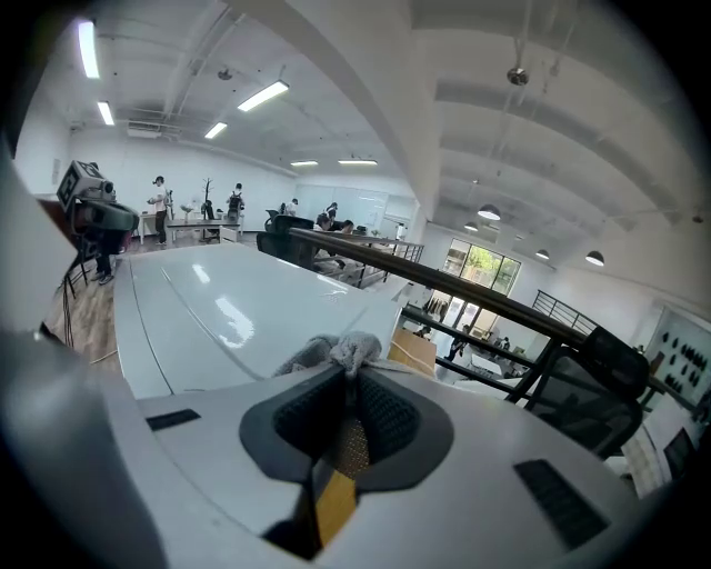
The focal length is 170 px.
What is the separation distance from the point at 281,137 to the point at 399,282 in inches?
229.94

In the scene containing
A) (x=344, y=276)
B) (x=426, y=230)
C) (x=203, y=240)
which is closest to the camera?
(x=344, y=276)

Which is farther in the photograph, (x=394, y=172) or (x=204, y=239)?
(x=394, y=172)

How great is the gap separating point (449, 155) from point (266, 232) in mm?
4692

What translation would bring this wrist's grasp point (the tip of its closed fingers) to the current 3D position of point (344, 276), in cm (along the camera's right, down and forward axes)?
(-10.8, -13.7, 189.9)

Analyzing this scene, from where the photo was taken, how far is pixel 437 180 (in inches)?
175.13

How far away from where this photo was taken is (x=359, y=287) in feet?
7.690

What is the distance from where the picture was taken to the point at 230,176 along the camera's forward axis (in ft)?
13.442

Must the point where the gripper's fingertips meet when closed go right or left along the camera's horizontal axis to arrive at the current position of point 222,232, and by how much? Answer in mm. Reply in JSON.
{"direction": "left", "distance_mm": 1427}

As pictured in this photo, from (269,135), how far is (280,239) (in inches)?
220.84

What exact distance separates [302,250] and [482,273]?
7.080 metres

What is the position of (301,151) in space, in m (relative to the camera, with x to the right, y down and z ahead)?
(-1.915, -4.768, 5.042)

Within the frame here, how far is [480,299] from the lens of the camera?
68.0 cm

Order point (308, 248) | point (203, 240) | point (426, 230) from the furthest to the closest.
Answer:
point (426, 230)
point (203, 240)
point (308, 248)

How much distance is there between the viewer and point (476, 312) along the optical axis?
21.497 ft

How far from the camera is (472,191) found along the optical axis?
14.264ft

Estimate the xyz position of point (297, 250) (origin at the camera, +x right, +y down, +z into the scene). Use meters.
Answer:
(-0.390, -0.222, 1.102)

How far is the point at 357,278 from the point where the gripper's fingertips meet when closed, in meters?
2.171

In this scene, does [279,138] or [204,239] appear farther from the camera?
[279,138]

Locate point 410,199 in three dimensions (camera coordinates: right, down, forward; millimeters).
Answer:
(1766, -2645, 4852)

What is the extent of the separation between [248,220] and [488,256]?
8.973 metres

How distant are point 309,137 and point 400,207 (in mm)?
3643

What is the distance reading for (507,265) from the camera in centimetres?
502.0

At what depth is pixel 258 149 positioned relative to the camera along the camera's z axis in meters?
4.269

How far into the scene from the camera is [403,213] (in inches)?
198.26

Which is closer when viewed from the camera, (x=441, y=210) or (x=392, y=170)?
(x=392, y=170)
